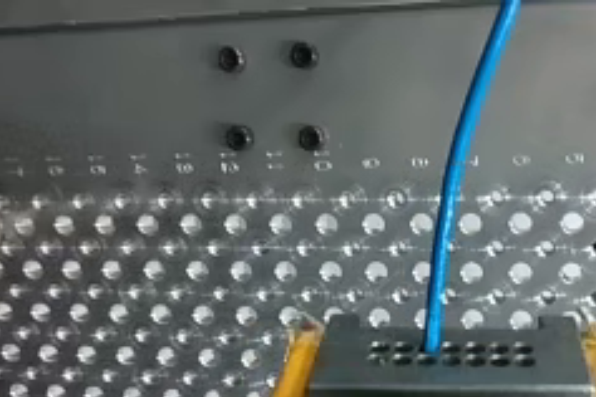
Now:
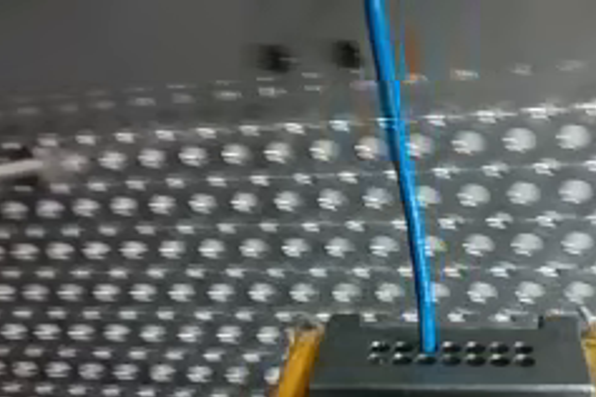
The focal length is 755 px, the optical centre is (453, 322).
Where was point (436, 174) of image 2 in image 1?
[389, 252]
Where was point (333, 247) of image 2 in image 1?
[285, 317]
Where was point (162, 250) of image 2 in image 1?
[109, 313]
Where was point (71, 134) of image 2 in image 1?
[20, 198]
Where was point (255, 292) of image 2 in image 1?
[202, 357]
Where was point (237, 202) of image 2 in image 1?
[189, 270]
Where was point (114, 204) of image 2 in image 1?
[61, 267]
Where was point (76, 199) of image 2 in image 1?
[23, 262]
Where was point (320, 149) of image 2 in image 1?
[276, 224]
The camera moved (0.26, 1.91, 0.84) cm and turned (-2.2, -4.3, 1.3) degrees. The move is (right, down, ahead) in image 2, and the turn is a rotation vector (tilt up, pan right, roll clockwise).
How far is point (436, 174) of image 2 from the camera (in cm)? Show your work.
Match in image 1: (389, 252)
Lens distortion: small
Without the rotation = (389, 252) rotated by (2.2, 4.3, -1.3) degrees = (444, 224)
Disparity in y = 224 - 174 = 50 px
Pixels from centre = 224 - 322 = -98 px
Depth = (focal length × move down - pixels from centre × move ahead) / disparity = (755 × 1.91 - (-98) × 0.84) / 50 = (1442.05 - (-82.32)) / 50 = 1524.37 / 50 = 30.5 cm
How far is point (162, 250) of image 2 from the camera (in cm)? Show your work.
Match in image 1: (109, 313)
Lens distortion: small
Without the rotation = (109, 313) rotated by (2.2, 4.3, -1.3) degrees = (175, 292)
Disparity in y = 292 - 250 = 42 px
Pixels from centre = 292 - 322 = -30 px
Depth = (focal length × move down - pixels from centre × move ahead) / disparity = (755 × 1.91 - (-30) × 0.84) / 42 = (1442.05 - (-25.2)) / 42 = 1467.25 / 42 = 34.9 cm
